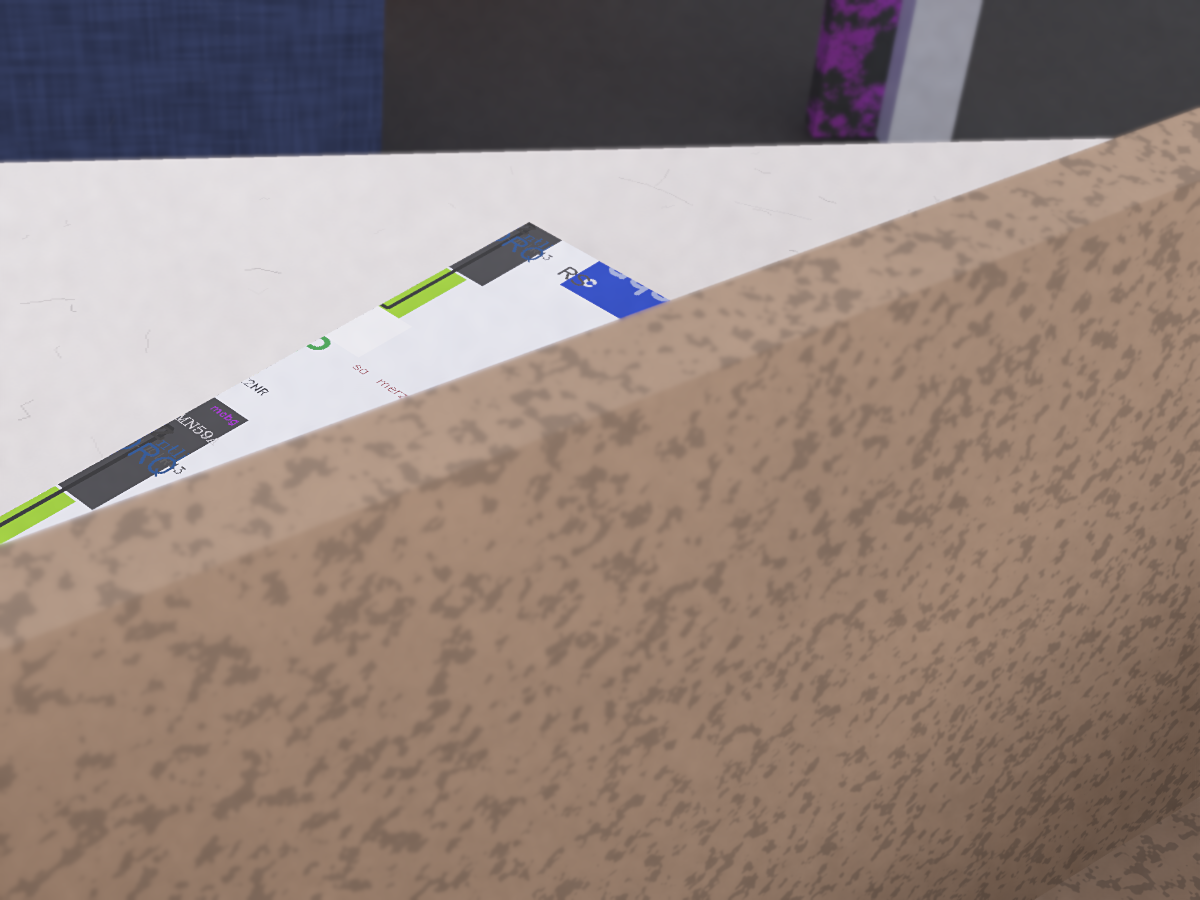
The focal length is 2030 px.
From the lens, pixel (x=1019, y=650) is about 31.9 centimeters away.
From the lens, pixel (x=35, y=72) is about 145.4 centimeters away.
From the lens, pixel (x=1056, y=862) is about 38.2 centimeters away.
From the lens, pixel (x=6, y=493) is about 45.3 centimeters away.
From the lens, pixel (x=1115, y=766) is about 37.2 centimeters away.
